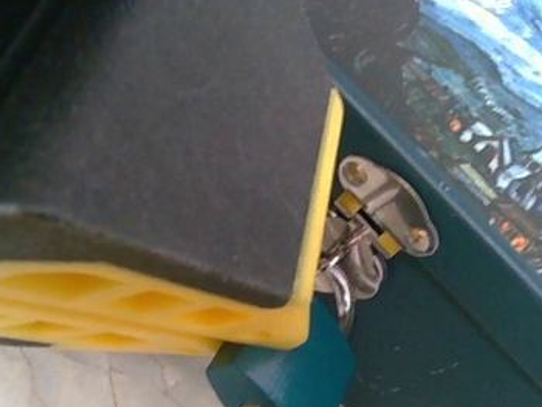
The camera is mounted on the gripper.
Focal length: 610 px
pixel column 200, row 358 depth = 15.0 cm.
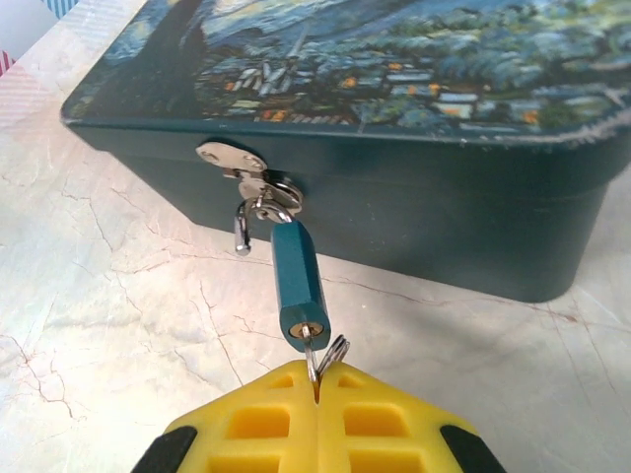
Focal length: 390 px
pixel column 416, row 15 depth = 8.7 cm.
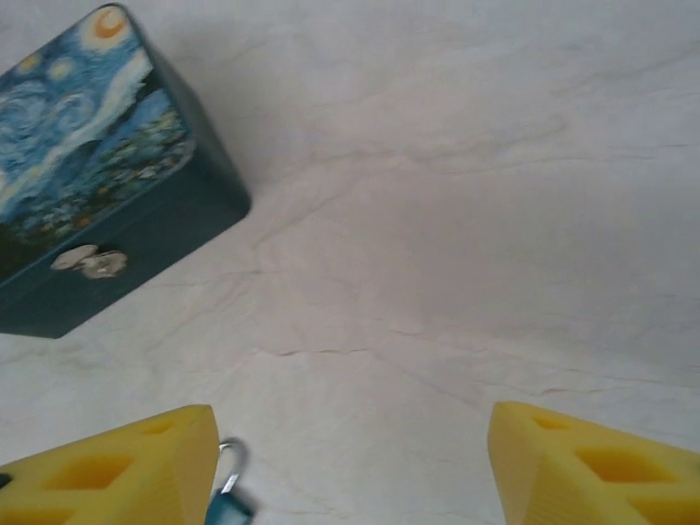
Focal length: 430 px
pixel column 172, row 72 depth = 25.7 cm.
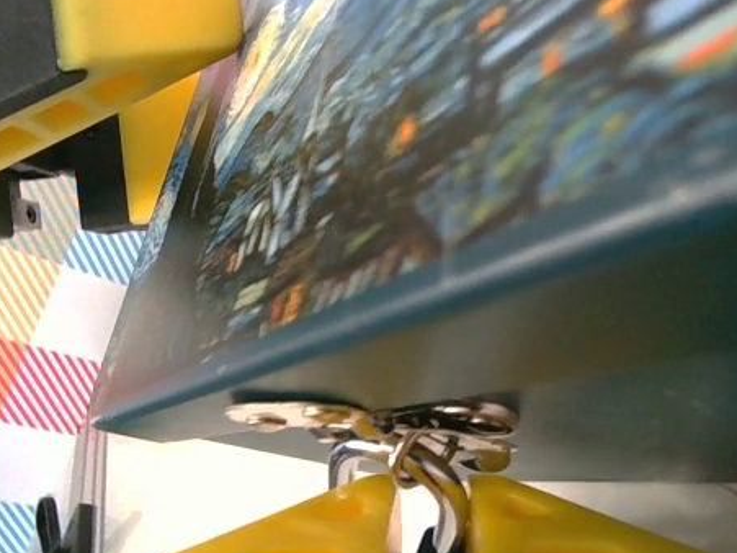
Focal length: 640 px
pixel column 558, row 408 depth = 6.7 cm.
